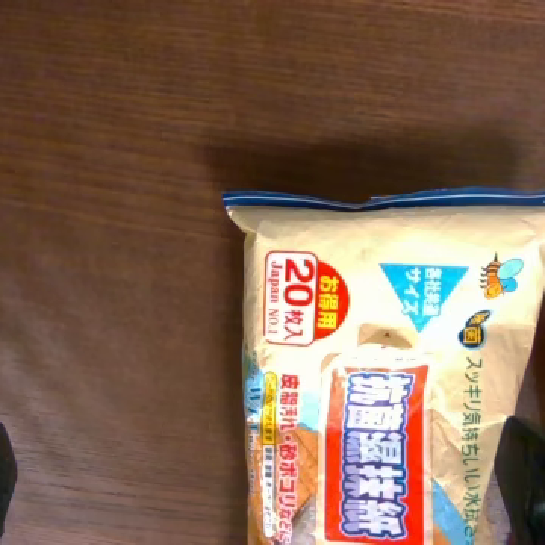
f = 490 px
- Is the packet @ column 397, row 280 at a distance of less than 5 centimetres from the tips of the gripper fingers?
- No.
